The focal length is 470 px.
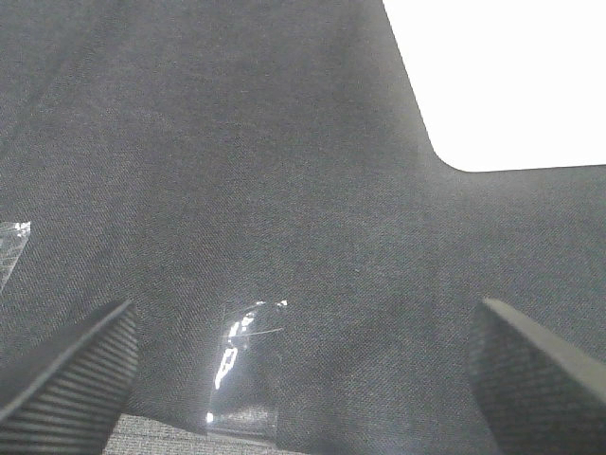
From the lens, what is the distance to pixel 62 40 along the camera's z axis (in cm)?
49.7

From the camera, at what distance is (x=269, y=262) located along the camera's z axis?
368mm

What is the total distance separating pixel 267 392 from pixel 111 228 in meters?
0.178

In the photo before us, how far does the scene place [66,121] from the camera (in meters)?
0.437

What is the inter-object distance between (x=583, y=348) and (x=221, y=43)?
43.1cm

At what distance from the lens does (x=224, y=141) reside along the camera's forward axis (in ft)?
1.419

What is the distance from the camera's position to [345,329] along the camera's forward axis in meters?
0.342

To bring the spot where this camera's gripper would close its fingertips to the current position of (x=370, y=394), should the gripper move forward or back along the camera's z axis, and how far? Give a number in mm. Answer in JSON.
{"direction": "forward", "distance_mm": 198}

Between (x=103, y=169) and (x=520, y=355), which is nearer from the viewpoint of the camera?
(x=520, y=355)

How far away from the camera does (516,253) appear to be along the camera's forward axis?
15.02 inches

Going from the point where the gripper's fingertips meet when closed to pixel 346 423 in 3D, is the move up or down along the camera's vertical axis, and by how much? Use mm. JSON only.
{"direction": "down", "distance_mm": 106}

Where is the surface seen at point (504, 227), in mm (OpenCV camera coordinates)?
(167, 13, 395)

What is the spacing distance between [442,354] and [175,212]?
232 mm

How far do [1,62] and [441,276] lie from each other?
46.6 centimetres

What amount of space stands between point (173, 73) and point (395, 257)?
0.287 metres

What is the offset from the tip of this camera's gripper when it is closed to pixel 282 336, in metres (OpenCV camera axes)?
(-0.015, 0.058, 0.216)

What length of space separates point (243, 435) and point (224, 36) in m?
0.394

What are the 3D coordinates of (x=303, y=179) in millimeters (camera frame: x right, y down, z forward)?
(0, -27, 413)

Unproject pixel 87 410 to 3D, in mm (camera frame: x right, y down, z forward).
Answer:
(-43, 40, 95)

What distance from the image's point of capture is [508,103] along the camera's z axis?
47.3 cm

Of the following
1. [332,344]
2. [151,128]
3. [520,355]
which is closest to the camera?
[520,355]

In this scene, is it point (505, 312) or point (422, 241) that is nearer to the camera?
point (505, 312)

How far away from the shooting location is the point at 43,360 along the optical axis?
0.086m

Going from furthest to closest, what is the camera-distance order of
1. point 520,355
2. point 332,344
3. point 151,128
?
point 151,128
point 332,344
point 520,355

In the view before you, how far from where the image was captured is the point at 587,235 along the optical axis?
393 mm

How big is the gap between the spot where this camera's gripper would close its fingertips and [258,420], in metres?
0.216

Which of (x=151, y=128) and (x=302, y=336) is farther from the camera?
(x=151, y=128)
